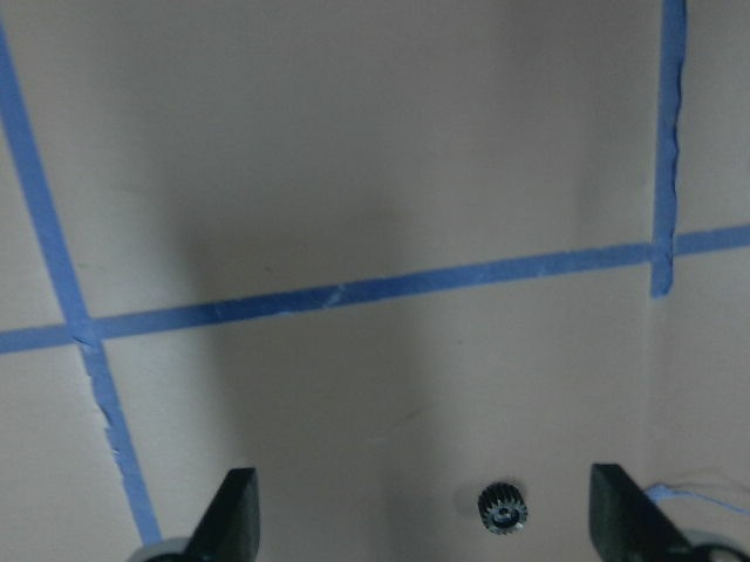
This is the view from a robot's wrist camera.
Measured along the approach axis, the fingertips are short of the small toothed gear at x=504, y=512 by 0.10 meters.
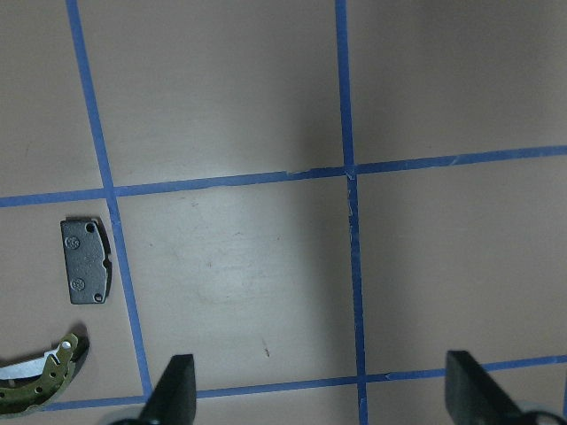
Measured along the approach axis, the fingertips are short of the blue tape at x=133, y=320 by 0.27 meters.
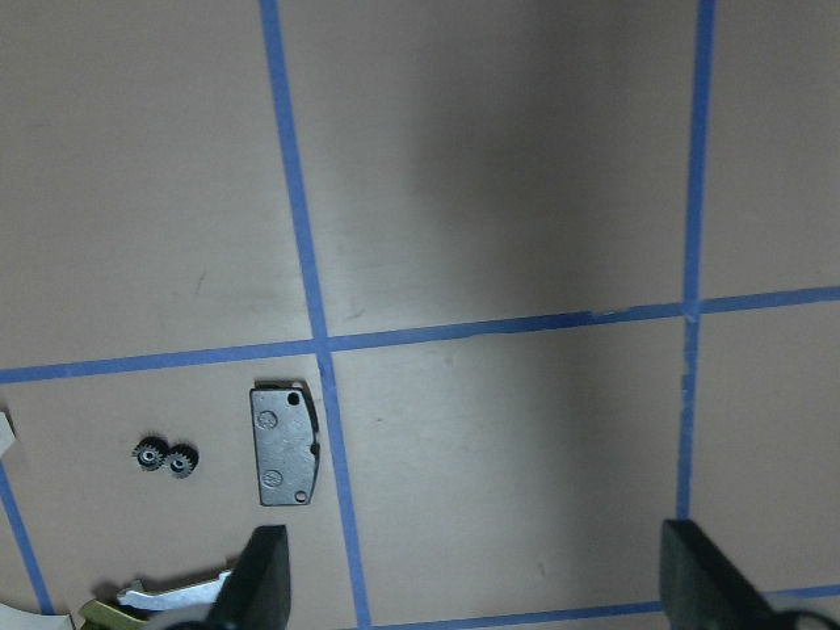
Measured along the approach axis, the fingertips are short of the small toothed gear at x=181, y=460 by 0.25 meters.
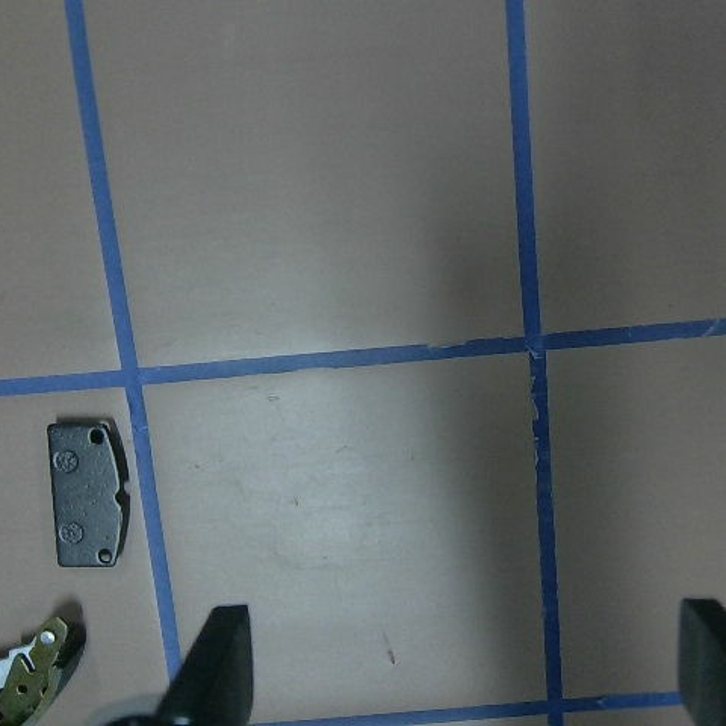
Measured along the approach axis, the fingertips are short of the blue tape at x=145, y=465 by 0.26 meters.
